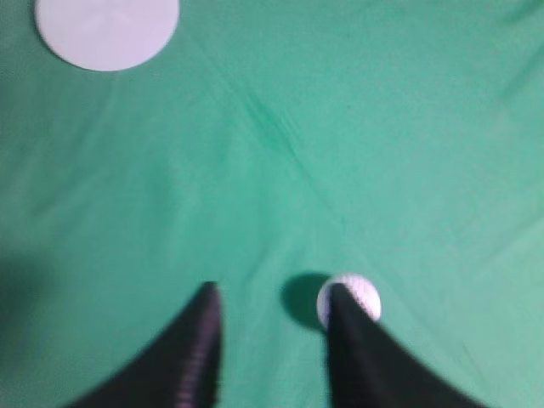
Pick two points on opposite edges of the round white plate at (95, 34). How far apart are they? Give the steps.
Physical size: about 12.4 cm
Edge pixels: (42, 35), (171, 35)
Apparent size = 171 - 42 = 129 px
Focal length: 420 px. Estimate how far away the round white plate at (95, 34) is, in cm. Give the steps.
Distance = focal length * physical size / apparent size = 420 * 12.4 / 129 = 40.4 cm
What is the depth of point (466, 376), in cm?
28.8
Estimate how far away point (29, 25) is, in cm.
40.8
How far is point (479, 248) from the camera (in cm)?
31.6
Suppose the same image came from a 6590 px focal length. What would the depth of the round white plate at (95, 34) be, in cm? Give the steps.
Distance = focal length * physical size / apparent size = 6590 * 12.4 / 129 = 633.5 cm
